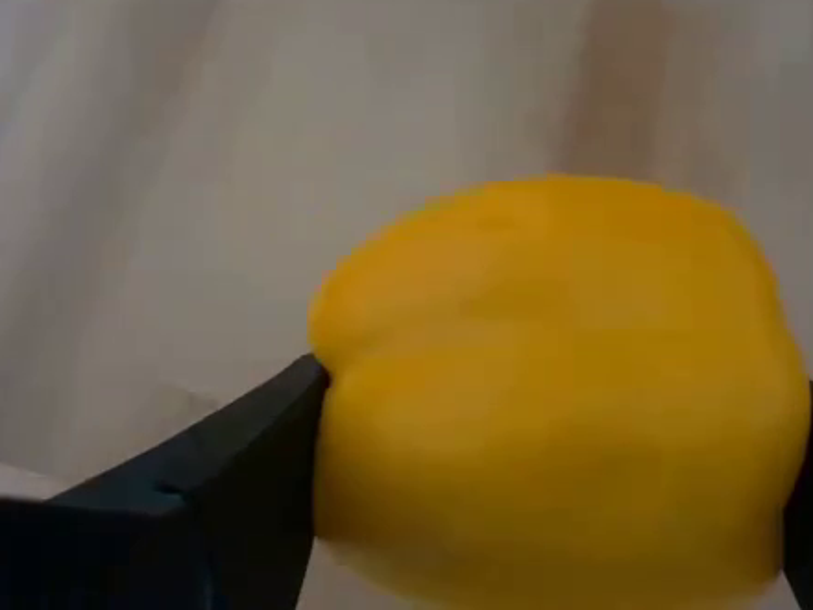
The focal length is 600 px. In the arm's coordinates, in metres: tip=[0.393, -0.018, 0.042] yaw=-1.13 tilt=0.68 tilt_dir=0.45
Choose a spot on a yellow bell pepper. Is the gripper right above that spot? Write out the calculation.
Yellow bell pepper: at (560, 389)
Spot straight below the gripper: (543, 388)
Error right in the picture ≈ 0.000 m
Error up in the picture ≈ -0.004 m
Picture right, in the arm's axes = (cos(yaw), sin(yaw)) = (cos(-1.13), sin(-1.13)) = (0.427, -0.904)
Picture up, in the arm's axes = (-sin(yaw), cos(yaw)) = (0.904, 0.427)
Move = error right × picture right + error up × picture up = 0.000 × (0.427, -0.904) + (-0.004) × (0.904, 0.427) = (-0.004, -0.002) m
Goal = tip + move = (0.393, -0.018) + (-0.004, -0.002) = (0.389, -0.020) m
Length of the move = √((-0.004)² + (-0.002)²) = 0.004 m
Lined up (within 0.02 m)? 0.004 < 0.02, so yes
